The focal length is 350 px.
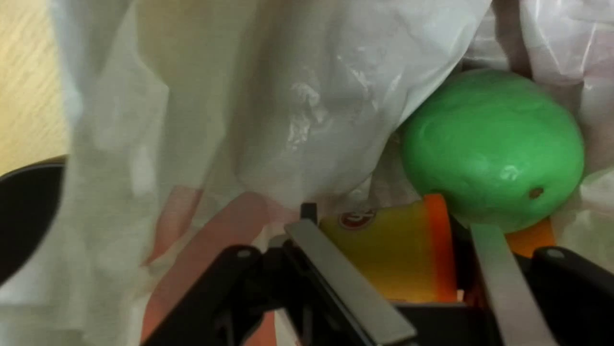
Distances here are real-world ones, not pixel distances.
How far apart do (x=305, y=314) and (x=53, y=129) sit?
236 mm

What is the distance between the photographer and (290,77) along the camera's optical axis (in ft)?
0.540

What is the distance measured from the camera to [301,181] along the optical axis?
18.1 cm

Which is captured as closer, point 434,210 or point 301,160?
point 434,210

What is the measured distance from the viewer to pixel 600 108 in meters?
0.179

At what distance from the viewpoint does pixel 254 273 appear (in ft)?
0.370

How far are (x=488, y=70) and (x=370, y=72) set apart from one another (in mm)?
59

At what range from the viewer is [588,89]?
18.1cm

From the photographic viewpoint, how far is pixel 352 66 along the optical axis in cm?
16.3

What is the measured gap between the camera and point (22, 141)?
24.9 centimetres

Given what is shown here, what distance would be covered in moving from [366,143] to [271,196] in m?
0.056

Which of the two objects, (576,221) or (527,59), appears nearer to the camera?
(576,221)

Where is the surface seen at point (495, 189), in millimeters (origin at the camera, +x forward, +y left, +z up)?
(150, -80, -6)

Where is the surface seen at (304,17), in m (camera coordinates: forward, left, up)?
(0.155, 0.002, 0.069)

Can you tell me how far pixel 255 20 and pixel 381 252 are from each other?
0.108 meters

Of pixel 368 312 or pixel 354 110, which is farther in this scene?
pixel 354 110

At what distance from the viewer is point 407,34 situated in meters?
0.162

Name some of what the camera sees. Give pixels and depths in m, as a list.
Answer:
- orange-red lid (442, 247): 0.124 m
- fruit (493, 148): 0.149 m
- tub (386, 252): 0.127 m
- small dark red emblem (355, 219): 0.140 m
